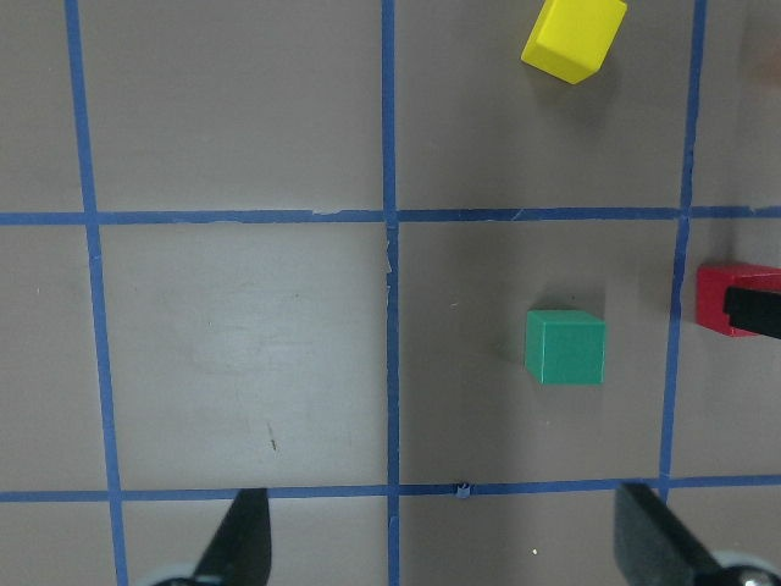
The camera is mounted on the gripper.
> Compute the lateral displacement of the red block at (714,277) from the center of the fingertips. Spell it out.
right by two hundred forty-three millimetres
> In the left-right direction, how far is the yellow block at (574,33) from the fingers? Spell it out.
right by one hundred twelve millimetres
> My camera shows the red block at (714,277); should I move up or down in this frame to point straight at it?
up
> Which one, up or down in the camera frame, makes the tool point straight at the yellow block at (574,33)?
up
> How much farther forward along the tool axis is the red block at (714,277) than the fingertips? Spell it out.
two hundred ninety-four millimetres
